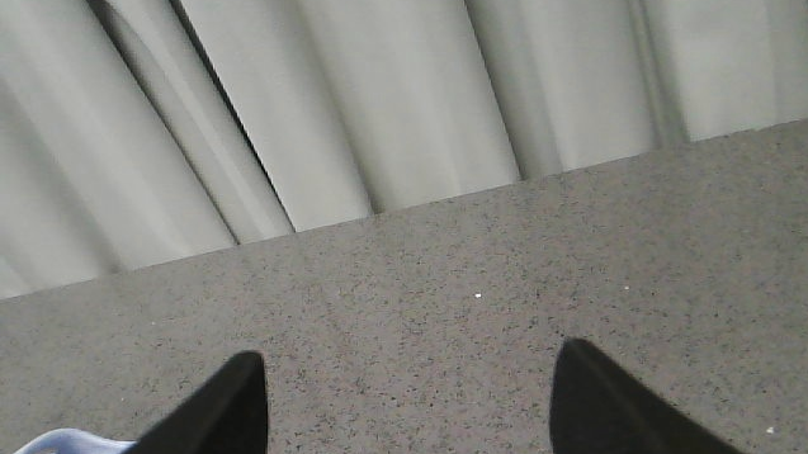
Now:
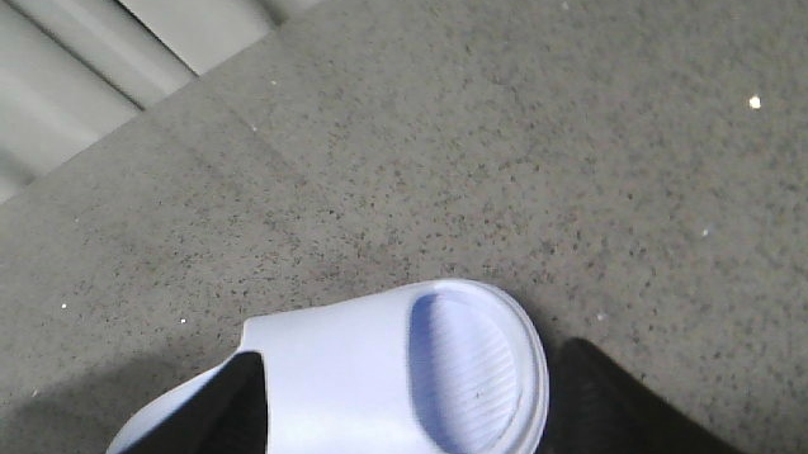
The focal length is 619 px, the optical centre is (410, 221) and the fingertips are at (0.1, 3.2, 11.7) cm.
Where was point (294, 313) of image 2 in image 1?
out of view
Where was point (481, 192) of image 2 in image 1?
[530, 428]
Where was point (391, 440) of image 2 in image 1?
out of view
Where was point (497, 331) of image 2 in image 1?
out of view
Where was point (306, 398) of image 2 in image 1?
out of view
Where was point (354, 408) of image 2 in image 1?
out of view
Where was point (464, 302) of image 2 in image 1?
out of view
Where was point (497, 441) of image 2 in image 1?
out of view
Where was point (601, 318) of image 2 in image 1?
out of view
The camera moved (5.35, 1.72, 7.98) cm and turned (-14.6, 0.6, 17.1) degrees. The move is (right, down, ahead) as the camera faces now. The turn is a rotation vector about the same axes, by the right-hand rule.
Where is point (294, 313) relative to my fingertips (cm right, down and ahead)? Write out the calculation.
In image 1: out of view, so can't triangulate
Estimated depth ≈ 28.8 cm
Right of the camera = (x - centre x) × depth / focal length = (294 - 410) × 28.8 / 619 = -5.4 cm
Down from the camera = (y - centre y) × depth / focal length = (313 - 221) × 28.8 / 619 = 4.3 cm
From the fingertips = (right, down, depth) - fingertips = (-5.4, 4.3, 28.8) - (0.1, 3.2, 11.7) = (-5.5, 1.1, 17.1) cm
If I closed now, would that point be between the fingertips? no
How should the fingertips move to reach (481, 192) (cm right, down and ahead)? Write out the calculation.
In image 1: (530, 428)
Lens distortion: small
With the camera's turn undone = (530, 428) rotated by (14.6, -0.6, -17.1) degrees = (549, 224)
Disparity in x = 549 - 481 = 68 px
Pixels from centre = 549 - 410 = 139 px
Depth = (focal length × move right - pixels from centre × move ahead) / disparity = (619 × 5.35 - 139 × 7.98) / 68 = (3311.65 - 1109.22) / 68 = 2202.43 / 68 = 32.4 cm
Right of the camera = (x - centre x) × depth / focal length = (481 - 410) × 32.4 / 619 = 3.7 cm
Down from the camera = (y - centre y) × depth / focal length = (192 - 221) × 32.4 / 619 = -1.5 cm
From the fingertips = (right, down, depth) - fingertips = (3.7, -1.5, 32.4) - (0.1, 3.2, 11.7) = (3.6, -4.7, 20.7) cm
If I closed now, would that point be between the fingertips? no
